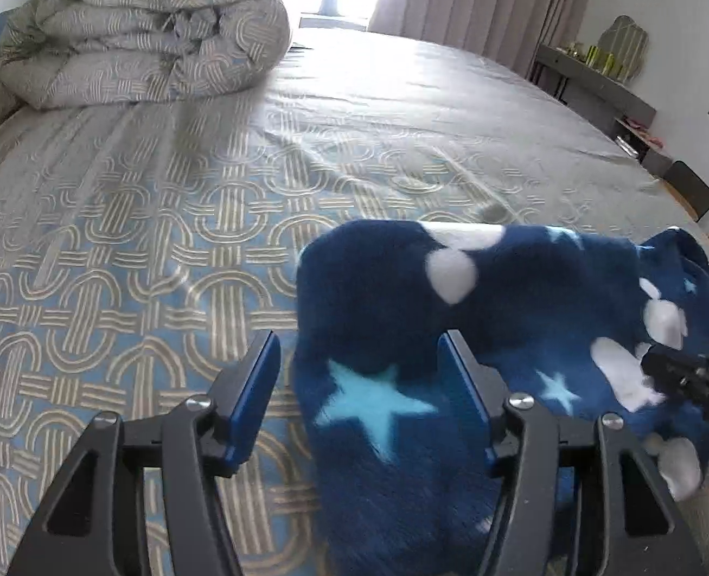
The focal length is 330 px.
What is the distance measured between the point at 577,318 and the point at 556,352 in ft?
0.11

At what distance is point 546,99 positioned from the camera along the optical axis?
0.82m

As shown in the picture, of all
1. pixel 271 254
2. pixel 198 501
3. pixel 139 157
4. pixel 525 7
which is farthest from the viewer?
pixel 525 7

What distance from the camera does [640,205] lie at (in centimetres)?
42.2

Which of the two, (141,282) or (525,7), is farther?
(525,7)

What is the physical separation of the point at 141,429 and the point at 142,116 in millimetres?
425

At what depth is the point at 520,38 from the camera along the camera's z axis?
1742mm

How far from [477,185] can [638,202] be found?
405 millimetres

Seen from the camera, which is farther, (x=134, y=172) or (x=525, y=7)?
(x=525, y=7)

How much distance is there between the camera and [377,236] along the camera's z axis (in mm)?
170

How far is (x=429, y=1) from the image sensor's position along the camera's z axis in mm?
1438

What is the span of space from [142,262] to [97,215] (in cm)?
8.6

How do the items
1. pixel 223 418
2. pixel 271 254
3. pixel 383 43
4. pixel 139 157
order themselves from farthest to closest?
pixel 383 43 > pixel 139 157 > pixel 271 254 > pixel 223 418

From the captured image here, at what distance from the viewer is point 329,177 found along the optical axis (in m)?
0.29

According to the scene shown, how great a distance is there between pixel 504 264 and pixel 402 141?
252 mm

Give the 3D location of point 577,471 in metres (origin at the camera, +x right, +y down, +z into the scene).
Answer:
(0.062, 0.053, 0.067)

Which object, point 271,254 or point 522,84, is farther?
point 522,84

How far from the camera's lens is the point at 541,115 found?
0.63m

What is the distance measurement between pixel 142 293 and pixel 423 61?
921 millimetres

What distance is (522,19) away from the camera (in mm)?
1613

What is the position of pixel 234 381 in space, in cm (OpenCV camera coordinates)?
(-3.6, 2.8, 9.2)

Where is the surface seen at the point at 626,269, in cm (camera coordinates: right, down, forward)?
(20.8, -0.9, 19.2)

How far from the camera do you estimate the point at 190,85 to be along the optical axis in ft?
1.13
